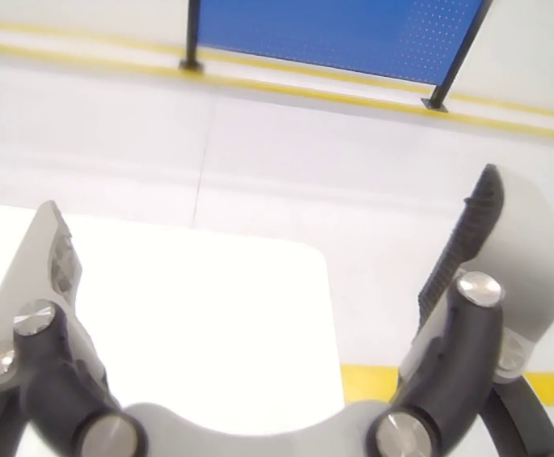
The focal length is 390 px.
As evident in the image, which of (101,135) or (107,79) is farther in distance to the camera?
(107,79)

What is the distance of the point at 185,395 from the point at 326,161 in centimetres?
138.9

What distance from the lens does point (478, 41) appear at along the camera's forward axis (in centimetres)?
201.2

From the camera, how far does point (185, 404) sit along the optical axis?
356 mm

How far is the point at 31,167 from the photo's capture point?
4.345ft

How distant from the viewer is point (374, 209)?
1.514m

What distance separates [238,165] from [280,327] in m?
1.169

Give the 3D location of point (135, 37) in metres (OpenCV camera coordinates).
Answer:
(-0.749, -1.002, 1.900)

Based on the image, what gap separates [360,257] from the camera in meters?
1.343

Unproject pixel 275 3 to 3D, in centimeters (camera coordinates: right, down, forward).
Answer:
(-1.1, -112.5, 180.5)

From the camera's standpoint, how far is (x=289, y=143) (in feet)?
5.519

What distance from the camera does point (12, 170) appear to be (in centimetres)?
130.0

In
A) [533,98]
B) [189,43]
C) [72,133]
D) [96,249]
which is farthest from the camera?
[533,98]

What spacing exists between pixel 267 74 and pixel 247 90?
8.29 inches

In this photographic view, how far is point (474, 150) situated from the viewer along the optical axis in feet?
6.281

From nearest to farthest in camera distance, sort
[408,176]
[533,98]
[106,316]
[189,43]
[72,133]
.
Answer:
[106,316] → [72,133] → [408,176] → [189,43] → [533,98]

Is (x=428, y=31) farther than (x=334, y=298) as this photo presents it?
Yes

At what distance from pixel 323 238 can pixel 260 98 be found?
0.879 metres

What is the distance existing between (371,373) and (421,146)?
46.36 inches

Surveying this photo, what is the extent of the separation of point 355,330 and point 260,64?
1505mm

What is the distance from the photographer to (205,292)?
1.422 ft

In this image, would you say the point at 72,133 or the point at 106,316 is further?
the point at 72,133

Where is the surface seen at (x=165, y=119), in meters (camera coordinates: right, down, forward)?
(-0.489, -0.475, 1.626)
